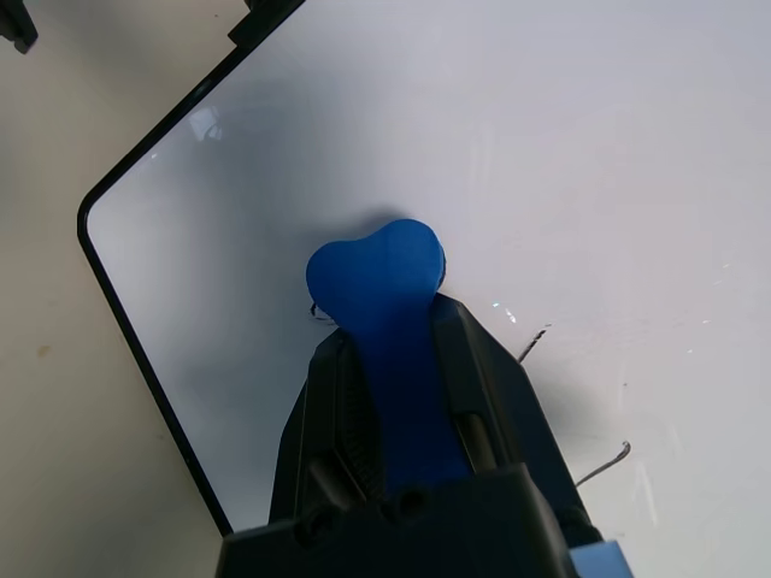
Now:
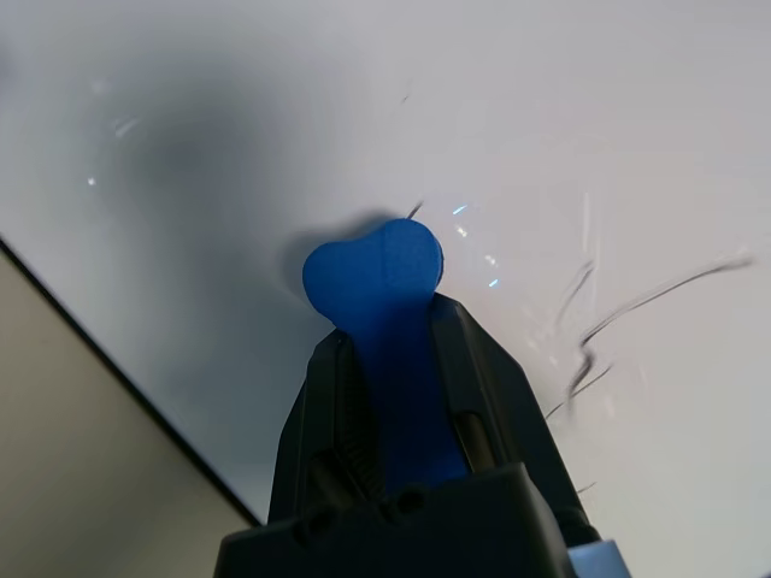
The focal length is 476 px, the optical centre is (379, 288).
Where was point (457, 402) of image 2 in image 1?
on the gripper
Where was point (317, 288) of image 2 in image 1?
moved
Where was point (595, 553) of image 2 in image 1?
on the gripper
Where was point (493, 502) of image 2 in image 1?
on the gripper
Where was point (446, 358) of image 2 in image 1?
on the gripper
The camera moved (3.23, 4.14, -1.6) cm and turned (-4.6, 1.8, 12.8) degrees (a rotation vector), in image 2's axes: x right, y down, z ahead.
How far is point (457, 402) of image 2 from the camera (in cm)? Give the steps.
Same point in image 1: it moves with the camera, so can't triangulate
Estimated depth ~ 8.7 cm
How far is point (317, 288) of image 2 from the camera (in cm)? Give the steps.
Same point in image 1: it moved, so can't triangulate
Estimated depth ~ 12.3 cm
